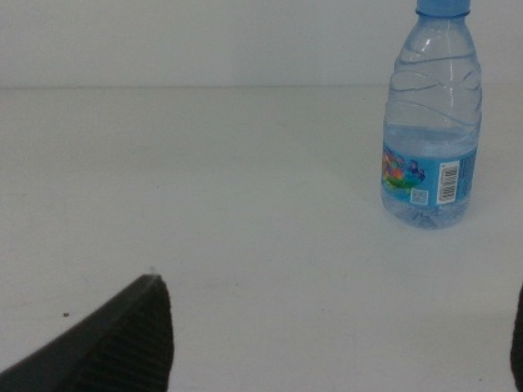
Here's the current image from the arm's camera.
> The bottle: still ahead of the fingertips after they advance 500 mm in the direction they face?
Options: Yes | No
No
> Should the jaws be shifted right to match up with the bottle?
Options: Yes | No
Yes
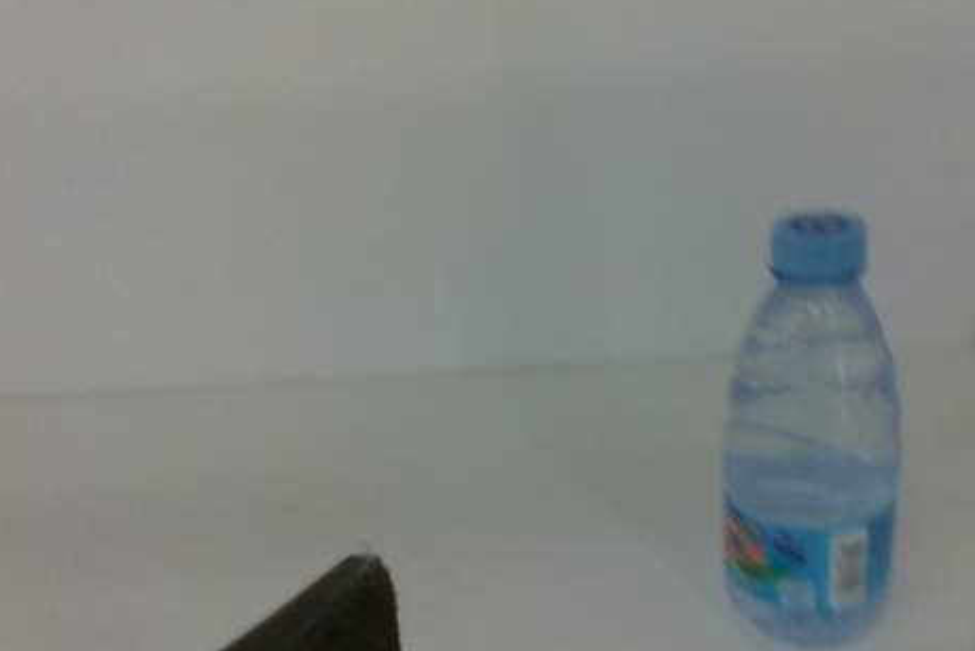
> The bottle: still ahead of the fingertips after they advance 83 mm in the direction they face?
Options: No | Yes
Yes
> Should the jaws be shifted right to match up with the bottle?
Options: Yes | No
Yes
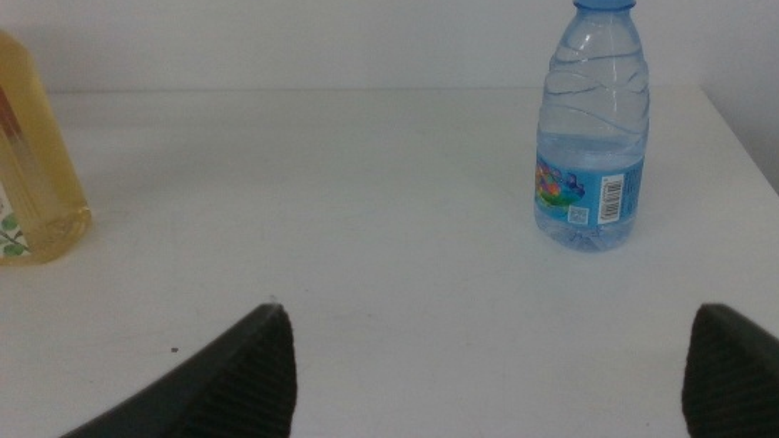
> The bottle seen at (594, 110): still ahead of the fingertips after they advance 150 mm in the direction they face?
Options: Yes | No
Yes
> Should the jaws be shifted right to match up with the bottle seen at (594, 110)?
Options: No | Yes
Yes
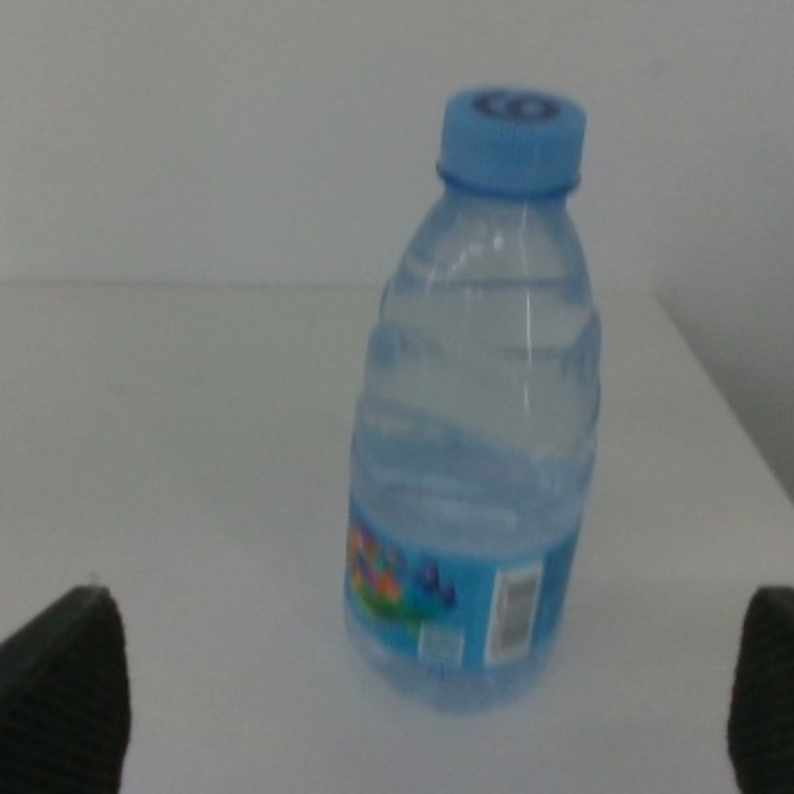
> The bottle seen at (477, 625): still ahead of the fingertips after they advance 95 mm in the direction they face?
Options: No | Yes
Yes
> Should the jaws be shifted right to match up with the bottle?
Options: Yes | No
Yes
